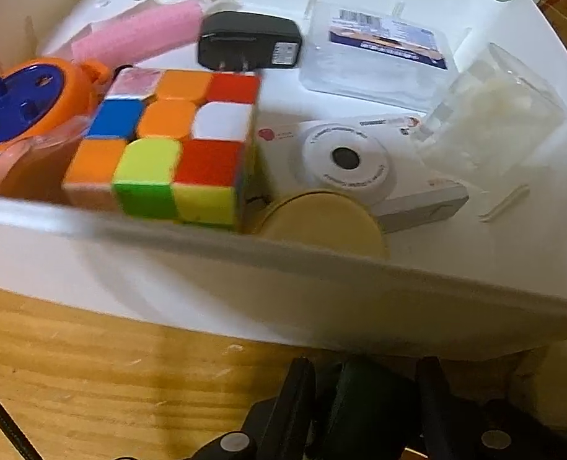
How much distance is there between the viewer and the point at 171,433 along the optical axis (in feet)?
0.39

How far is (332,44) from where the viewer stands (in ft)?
0.60

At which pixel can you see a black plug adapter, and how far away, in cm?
(249, 39), 19.2 cm

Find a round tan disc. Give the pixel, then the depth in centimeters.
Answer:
(325, 230), 12.3 centimeters

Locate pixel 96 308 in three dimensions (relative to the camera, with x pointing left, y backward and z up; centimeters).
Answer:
(7.1, -12.7, -2.6)

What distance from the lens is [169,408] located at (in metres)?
0.12

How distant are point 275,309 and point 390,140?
0.357 feet

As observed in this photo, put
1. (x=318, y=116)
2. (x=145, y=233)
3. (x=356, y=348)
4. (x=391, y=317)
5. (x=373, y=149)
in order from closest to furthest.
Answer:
1. (x=145, y=233)
2. (x=391, y=317)
3. (x=356, y=348)
4. (x=373, y=149)
5. (x=318, y=116)

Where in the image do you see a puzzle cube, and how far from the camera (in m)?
(170, 141), 0.107 m

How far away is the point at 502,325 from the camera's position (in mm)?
82

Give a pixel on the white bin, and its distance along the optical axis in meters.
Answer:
(298,286), 0.073 meters

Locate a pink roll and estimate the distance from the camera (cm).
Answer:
(137, 33), 19.2 cm

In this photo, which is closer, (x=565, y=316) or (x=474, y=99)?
(x=565, y=316)

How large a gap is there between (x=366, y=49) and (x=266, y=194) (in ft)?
0.34

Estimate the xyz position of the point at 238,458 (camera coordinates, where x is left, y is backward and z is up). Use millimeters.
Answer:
(12, -71, -48)

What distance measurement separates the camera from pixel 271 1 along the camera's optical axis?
238 mm

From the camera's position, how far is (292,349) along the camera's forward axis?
0.14 metres

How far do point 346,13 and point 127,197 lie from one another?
0.562ft

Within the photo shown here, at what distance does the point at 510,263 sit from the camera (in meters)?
0.15

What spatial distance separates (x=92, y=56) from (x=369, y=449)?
0.23 metres

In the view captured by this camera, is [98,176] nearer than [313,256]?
No

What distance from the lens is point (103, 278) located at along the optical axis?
0.09 meters
